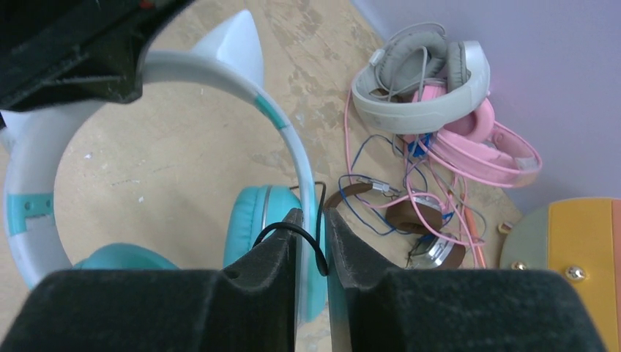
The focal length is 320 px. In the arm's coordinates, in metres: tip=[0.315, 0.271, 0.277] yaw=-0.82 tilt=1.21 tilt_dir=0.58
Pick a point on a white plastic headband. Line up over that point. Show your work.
White plastic headband: at (53, 124)
Going straight down, the gripper lands at: (225, 249)
Offset right in the image ≈ -0.130 m
Offset up in the image ≈ 0.054 m
Image right, in the arm's axes = (cos(yaw), sin(yaw)) = (cos(-0.82), sin(-0.82)) = (0.682, -0.731)
Image up, in the arm's axes = (-sin(yaw), cos(yaw)) = (0.731, 0.682)
Move = offset right × image right + offset up × image up = -0.130 × (0.682, -0.731) + 0.054 × (0.731, 0.682) = (-0.049, 0.132) m
Target = tip + move = (0.315, 0.271) + (-0.049, 0.132) = (0.266, 0.403) m
Distance to move = √((-0.049)² + 0.132²) = 0.141 m
Lined up to begin with (within 0.02 m)? 0.141 ≥ 0.02, so no
